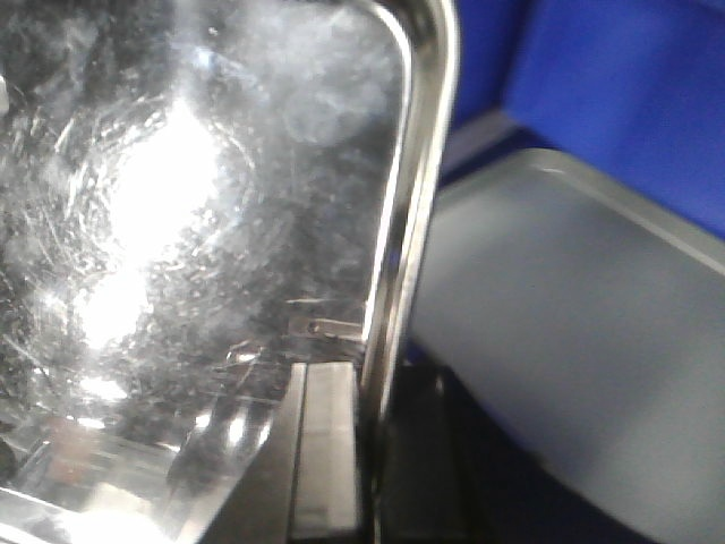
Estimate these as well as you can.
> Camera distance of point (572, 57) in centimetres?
Close to 44 centimetres.
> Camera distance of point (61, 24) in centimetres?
Close to 12 centimetres.
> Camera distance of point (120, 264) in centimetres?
Close to 13 centimetres.
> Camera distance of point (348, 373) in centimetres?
Close to 10 centimetres.
